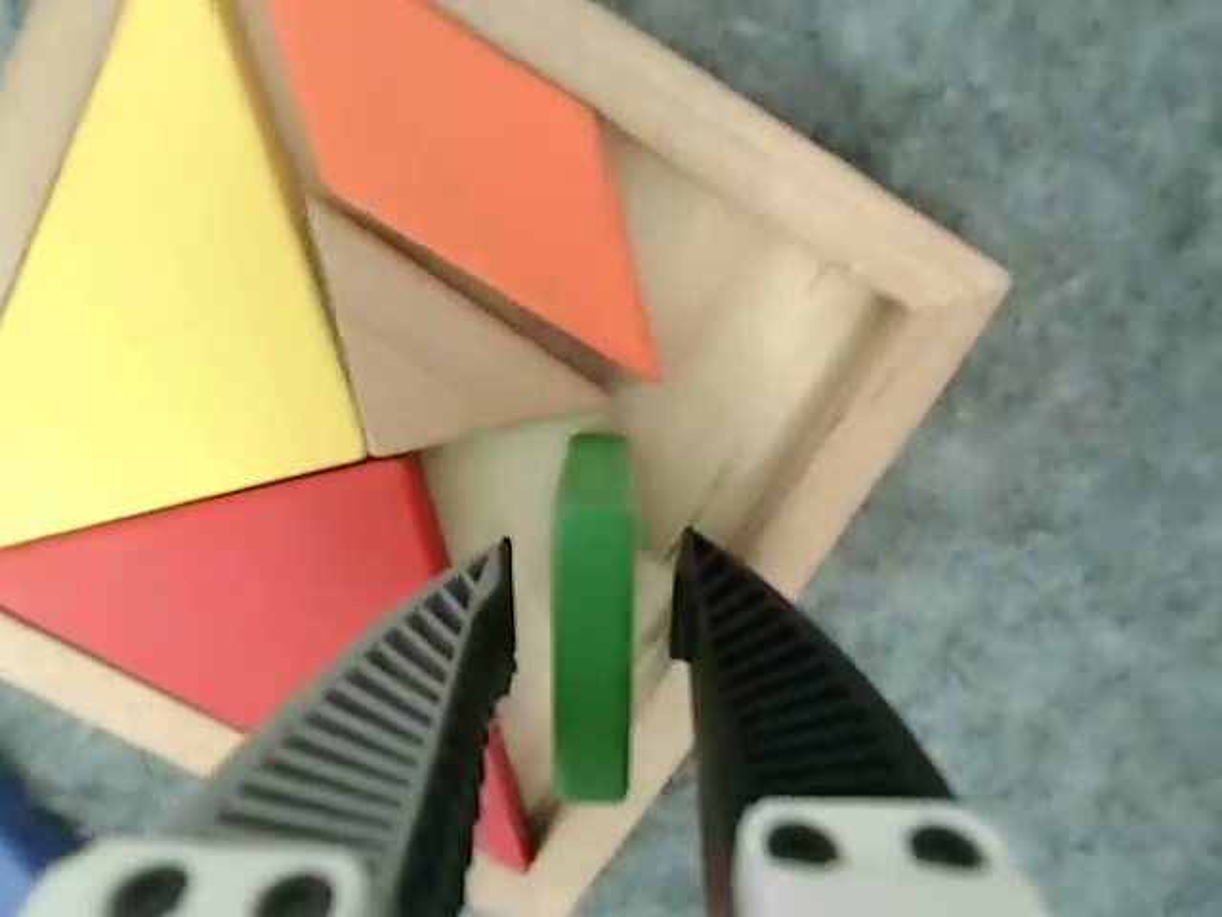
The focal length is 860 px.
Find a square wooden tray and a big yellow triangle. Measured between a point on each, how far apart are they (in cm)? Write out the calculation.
Square wooden tray: at (816, 310), depth ≈ 11.9 cm
Big yellow triangle: at (172, 373), depth ≈ 11.4 cm
Offset in the image plane ≈ 8.6 cm
Depth offset = 11.9 - 11.4 = 0.5 cm
Total distance = √(offset in the image plane² + depth offset²) = √(8.6² + 0.5²) = 8.6 cm
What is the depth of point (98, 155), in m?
0.107
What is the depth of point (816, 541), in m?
0.121
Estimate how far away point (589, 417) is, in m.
0.123
